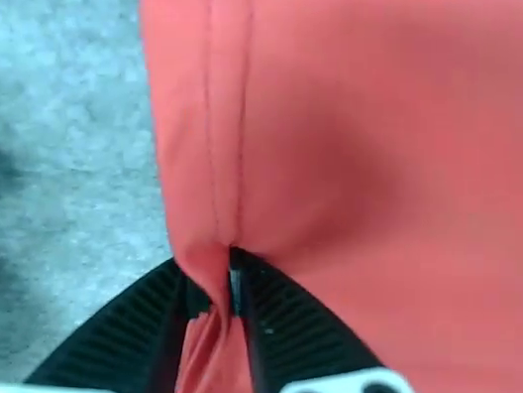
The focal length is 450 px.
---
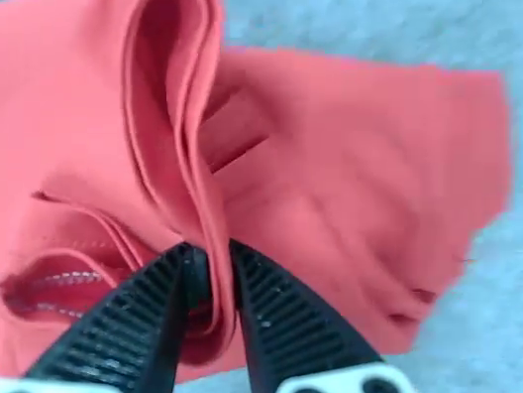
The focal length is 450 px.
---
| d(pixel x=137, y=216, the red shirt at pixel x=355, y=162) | 2.8 inches |
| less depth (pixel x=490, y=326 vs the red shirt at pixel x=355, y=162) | The red shirt at pixel x=355, y=162 |
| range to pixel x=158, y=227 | 5.5 inches |
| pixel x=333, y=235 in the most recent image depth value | 5.8 inches |
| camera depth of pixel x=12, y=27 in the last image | 5.4 inches |
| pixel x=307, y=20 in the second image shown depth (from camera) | 6.2 inches |
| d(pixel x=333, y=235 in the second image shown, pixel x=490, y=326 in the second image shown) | 4.2 inches |
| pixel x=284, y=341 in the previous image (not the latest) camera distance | 3.6 inches |
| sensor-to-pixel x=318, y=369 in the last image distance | 3.3 inches |
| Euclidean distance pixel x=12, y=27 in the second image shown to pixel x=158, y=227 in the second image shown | 3.1 inches |
